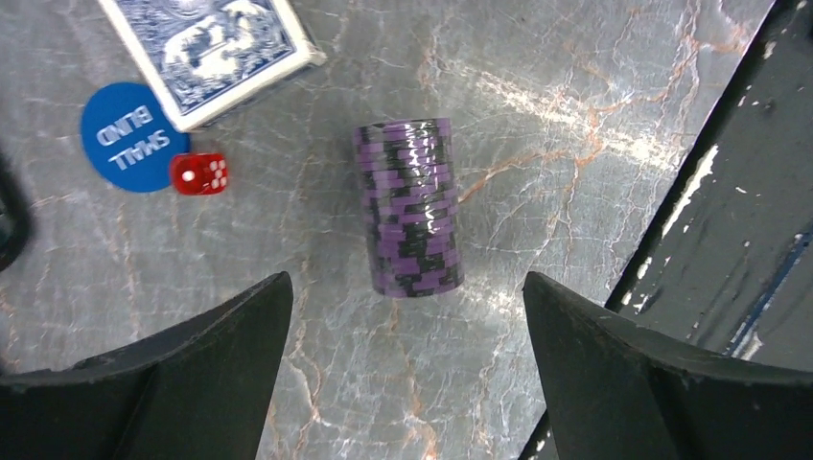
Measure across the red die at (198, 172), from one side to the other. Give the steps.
True span ~ 1.7 cm
Edges: (198, 153), (198, 195)
Span in the image = 195 - 153 = 42 px
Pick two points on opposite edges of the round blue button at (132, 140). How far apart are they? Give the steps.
True span ~ 4.9 cm
Edges: (94, 94), (168, 184)
Span in the image = sqrt((168 - 94)**2 + (184 - 94)**2) = 117 px
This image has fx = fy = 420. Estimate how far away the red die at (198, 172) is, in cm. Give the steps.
Depth = focal length * true span / span in the image = 420 * 1.7 / 42 = 17.0 cm
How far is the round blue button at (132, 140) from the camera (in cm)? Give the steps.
Depth = focal length * true span / span in the image = 420 * 4.9 / 117 = 17.6 cm
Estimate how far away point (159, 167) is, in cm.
18.7
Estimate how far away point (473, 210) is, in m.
0.19
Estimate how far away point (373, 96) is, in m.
0.18
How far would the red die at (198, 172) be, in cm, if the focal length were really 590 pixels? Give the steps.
Depth = focal length * true span / span in the image = 590 * 1.7 / 42 = 23.9 cm
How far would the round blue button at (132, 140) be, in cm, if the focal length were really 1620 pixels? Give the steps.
Depth = focal length * true span / span in the image = 1620 * 4.9 / 117 = 67.8 cm
